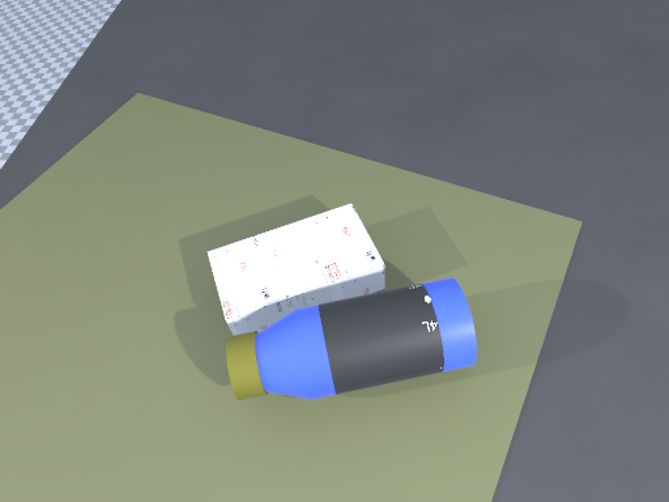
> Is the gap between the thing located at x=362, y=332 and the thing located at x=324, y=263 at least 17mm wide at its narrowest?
no
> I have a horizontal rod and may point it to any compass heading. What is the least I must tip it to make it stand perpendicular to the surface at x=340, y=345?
63°
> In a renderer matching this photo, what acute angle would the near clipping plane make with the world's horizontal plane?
38°
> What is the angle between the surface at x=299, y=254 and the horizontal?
0°
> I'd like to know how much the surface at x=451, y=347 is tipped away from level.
57°
